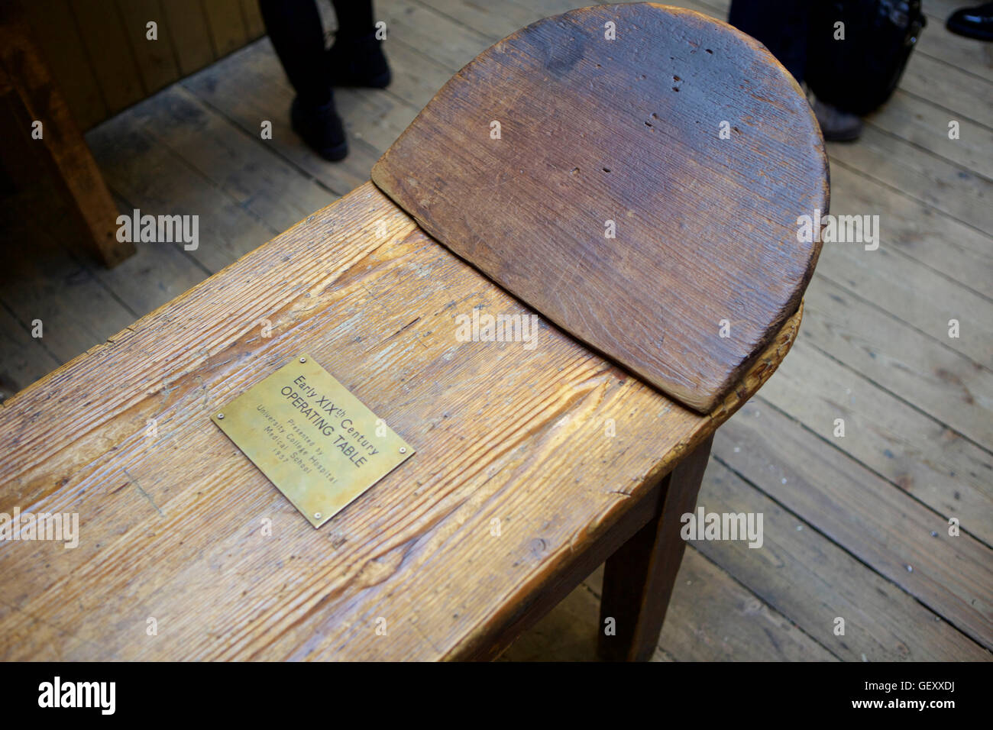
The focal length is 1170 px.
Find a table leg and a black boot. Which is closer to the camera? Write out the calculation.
Table leg: at (648, 567), depth ≈ 161.2 cm
Black boot: at (320, 128), depth ≈ 271.3 cm
Comparison: 161.2 < 271.3
Answer: table leg
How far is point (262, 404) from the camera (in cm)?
137.8
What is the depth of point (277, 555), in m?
1.262
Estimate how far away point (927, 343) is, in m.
2.336
